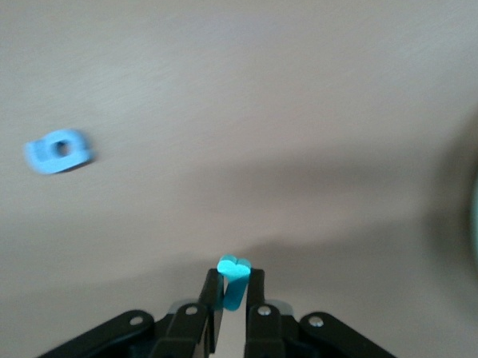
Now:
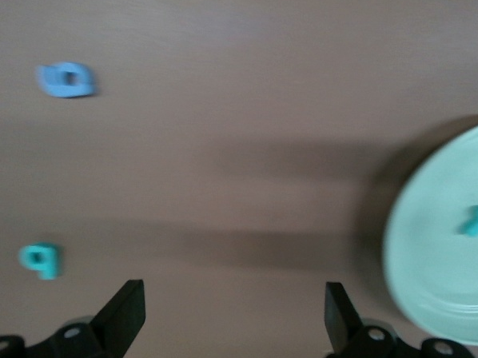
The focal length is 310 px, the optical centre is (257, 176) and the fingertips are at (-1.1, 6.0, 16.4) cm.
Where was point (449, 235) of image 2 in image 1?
out of view
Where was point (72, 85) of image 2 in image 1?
[65, 156]
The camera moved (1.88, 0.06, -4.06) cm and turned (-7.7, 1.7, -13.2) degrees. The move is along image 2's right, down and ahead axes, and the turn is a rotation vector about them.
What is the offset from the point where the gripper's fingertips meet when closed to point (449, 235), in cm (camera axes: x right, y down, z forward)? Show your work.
Same point in image 1: out of view, so can't triangulate
Depth ≈ 25.8 cm
Right of the camera ≈ 16.1 cm
Down from the camera ≈ 5.0 cm
Offset = (right, down, depth) − fingertips = (16.1, 5.0, 25.8) − (-1.1, 6.0, 16.4) = (17.2, -1.0, 9.4) cm
Between the fingers? no
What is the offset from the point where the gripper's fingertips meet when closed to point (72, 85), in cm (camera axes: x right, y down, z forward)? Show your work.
Same point in image 1: (65, 156)
Lens distortion: small
Without the rotation = (65, 156) rotated by (7.7, -1.7, 13.2) degrees = (62, 66)
Disparity in y = 66 − 85 = -19 px
Pixels from centre = 66 − 176 = -110 px
Depth = (focal length × move down − pixels from centre × move ahead) ÷ disparity = (310 × 0.06 − (-110) × (-4.06)) ÷ (-19) = (18.6 − 446.6) ÷ (-19) = -428 ÷ (-19) = 22.5 cm
Right of the camera ≈ -13.6 cm
Down from the camera ≈ -6.6 cm
Offset = (right, down, depth) − fingertips = (-13.6, -6.6, 22.5) − (-1.1, 6.0, 16.4) = (-12.5, -12.6, 6.1) cm
Between the fingers? no
